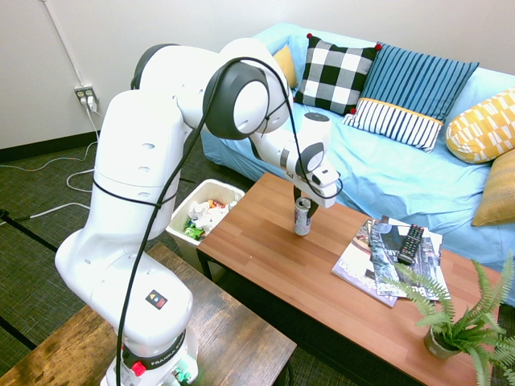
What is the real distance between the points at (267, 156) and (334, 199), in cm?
24.1
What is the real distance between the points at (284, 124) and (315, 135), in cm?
20.6
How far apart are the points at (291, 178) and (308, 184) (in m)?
0.08
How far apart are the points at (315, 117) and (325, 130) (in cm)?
4.4
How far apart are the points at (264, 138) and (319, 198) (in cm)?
24.9
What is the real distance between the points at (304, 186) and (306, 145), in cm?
21.6
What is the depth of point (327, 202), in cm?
90.3
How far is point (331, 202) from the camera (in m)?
0.91
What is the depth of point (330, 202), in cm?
90.9
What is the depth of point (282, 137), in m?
0.80
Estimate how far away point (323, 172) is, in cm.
88.2
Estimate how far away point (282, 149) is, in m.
0.80
